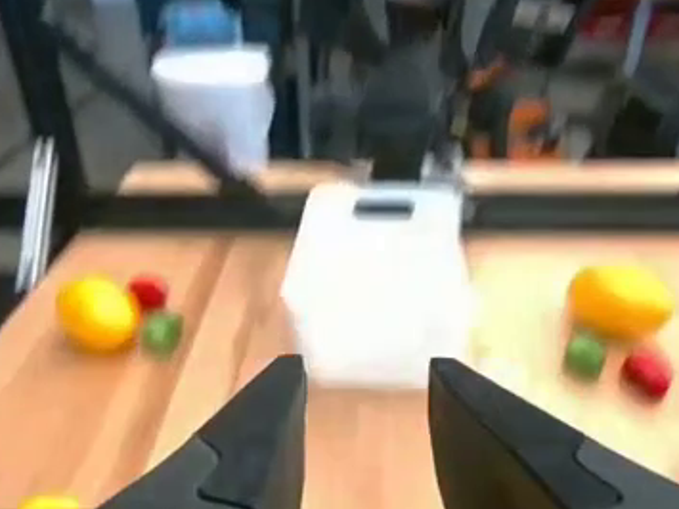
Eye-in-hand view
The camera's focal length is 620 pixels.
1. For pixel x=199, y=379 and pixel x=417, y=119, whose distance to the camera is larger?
pixel x=417, y=119
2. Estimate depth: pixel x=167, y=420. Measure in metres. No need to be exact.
0.45 m
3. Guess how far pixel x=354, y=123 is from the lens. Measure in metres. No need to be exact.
0.62 m
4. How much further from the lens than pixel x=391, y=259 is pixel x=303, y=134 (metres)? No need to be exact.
2.48 m
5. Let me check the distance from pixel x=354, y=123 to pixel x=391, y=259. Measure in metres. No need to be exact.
0.19 m
